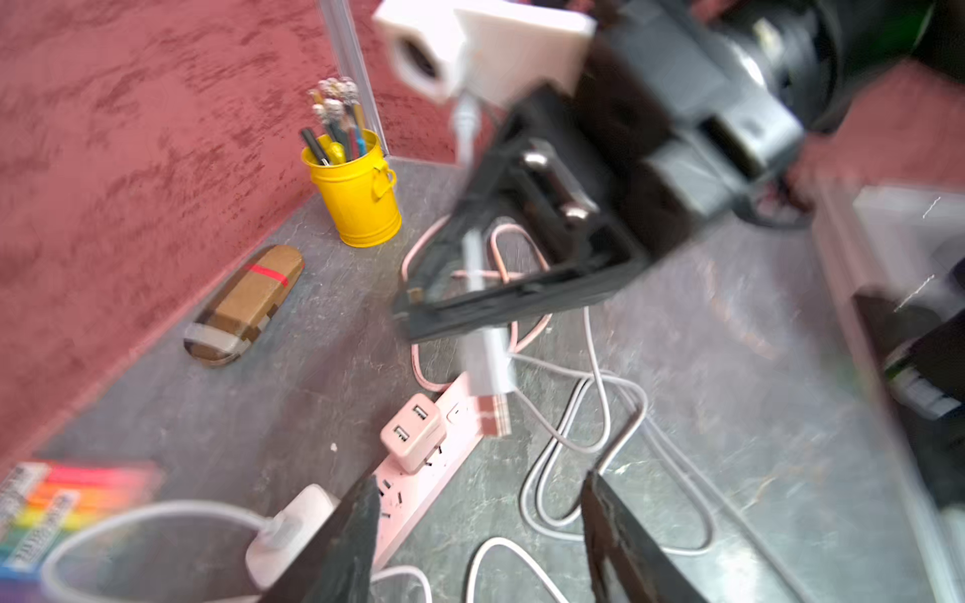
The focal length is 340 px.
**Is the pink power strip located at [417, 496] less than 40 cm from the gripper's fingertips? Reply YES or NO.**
YES

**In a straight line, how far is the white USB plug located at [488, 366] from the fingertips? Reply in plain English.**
Straight-line range from the fingertips to the white USB plug located at [488, 366]: 3.6 cm.

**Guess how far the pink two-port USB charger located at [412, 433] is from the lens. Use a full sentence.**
The camera sees the pink two-port USB charger located at [412, 433] at a depth of 23.5 cm.

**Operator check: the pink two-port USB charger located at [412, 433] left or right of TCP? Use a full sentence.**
Aligning the TCP with the pink two-port USB charger located at [412, 433] requires a shift to the left.

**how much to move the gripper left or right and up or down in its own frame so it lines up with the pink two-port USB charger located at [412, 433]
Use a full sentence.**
Aligning the claw with the pink two-port USB charger located at [412, 433] in the gripper frame takes 4.6 cm left and 9.6 cm down.

